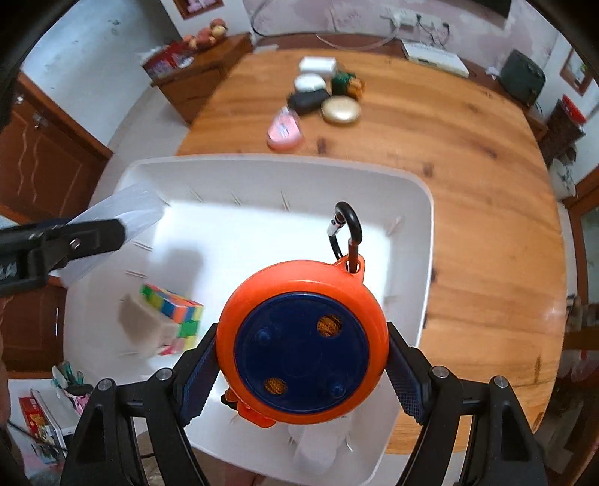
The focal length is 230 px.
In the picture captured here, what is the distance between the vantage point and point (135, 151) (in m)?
1.275

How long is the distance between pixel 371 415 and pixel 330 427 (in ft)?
0.121

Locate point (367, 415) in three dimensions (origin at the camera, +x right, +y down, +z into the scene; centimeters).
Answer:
(5.6, 13.2, 16.4)

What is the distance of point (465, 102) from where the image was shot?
25.7 cm

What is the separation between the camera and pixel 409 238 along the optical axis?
181 mm

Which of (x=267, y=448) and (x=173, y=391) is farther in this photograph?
(x=267, y=448)

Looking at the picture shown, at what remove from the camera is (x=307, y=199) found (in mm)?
216

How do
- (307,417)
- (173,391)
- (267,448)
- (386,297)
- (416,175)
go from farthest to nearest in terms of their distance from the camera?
(416,175), (386,297), (267,448), (307,417), (173,391)

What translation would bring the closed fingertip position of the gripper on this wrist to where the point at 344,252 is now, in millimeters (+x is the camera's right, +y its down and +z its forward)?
(40, -48, 98)

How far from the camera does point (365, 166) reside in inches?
6.08

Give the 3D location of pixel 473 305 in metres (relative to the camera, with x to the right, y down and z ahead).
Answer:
(0.185, 0.045, 0.198)

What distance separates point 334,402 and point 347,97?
0.359 m

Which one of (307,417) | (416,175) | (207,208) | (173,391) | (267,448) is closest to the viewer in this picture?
(173,391)

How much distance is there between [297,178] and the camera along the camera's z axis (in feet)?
0.609

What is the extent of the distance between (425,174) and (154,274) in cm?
36.0

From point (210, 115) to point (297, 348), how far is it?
1.288ft

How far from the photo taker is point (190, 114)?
1066mm

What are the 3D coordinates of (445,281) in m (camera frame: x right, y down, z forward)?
(0.149, 0.018, 0.209)

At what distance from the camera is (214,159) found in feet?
0.575

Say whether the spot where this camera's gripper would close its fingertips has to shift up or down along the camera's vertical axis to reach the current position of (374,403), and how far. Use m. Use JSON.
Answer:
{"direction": "down", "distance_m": 0.080}

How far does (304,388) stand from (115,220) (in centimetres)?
13.0

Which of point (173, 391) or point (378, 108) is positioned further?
point (378, 108)

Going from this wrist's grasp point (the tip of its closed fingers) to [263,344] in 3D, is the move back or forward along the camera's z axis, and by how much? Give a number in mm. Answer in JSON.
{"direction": "back", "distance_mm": 44}

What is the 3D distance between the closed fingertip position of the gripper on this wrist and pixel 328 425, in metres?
0.109

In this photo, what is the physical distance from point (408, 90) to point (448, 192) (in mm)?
209

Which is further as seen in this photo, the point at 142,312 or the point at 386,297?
the point at 386,297

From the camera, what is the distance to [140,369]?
0.673 feet
